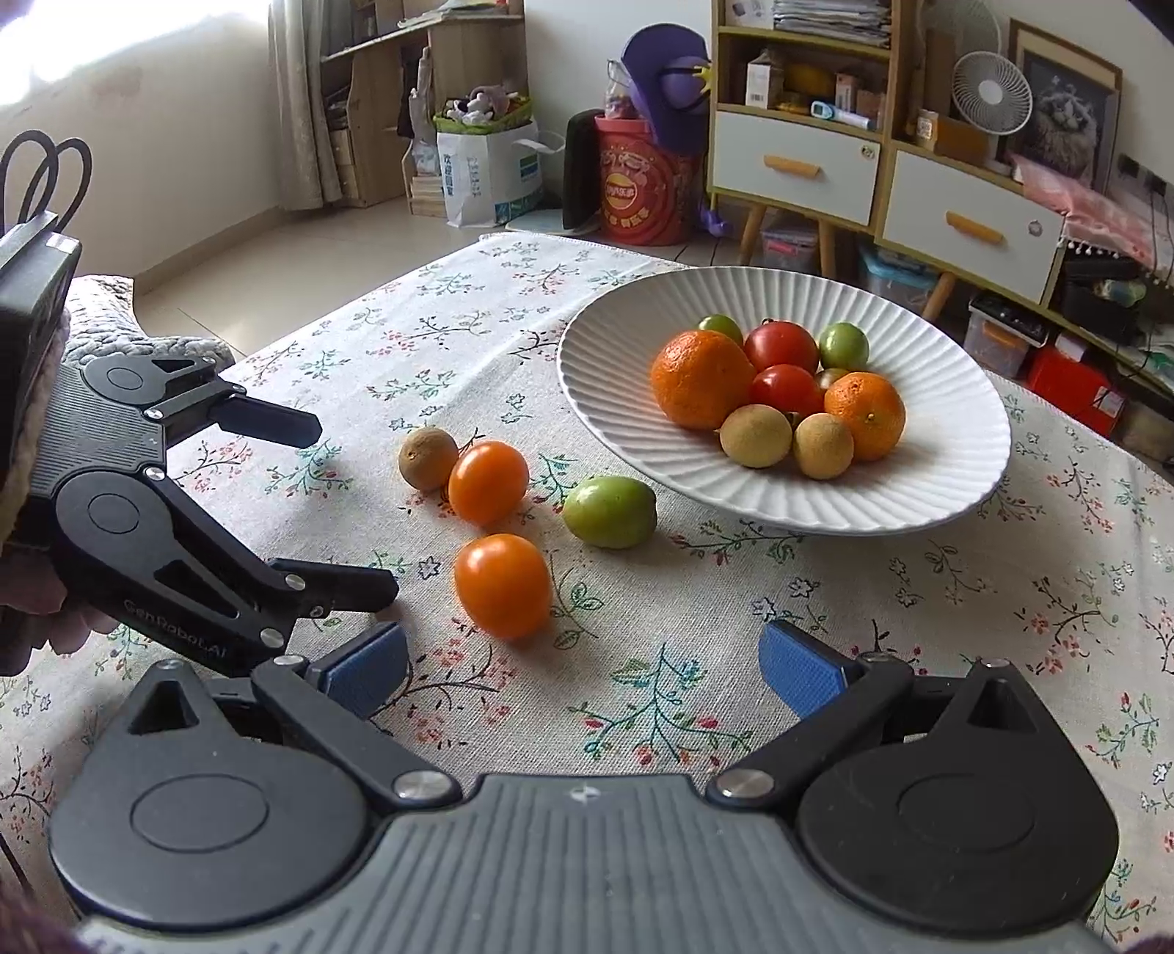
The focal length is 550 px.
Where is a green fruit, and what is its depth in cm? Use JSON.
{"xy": [605, 511], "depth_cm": 19.1}
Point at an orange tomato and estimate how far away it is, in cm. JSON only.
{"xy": [499, 574], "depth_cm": 16.8}
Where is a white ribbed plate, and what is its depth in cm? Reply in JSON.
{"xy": [952, 455], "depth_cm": 18.5}
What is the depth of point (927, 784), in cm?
4.7
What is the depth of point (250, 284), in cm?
136.3
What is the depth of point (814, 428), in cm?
18.8
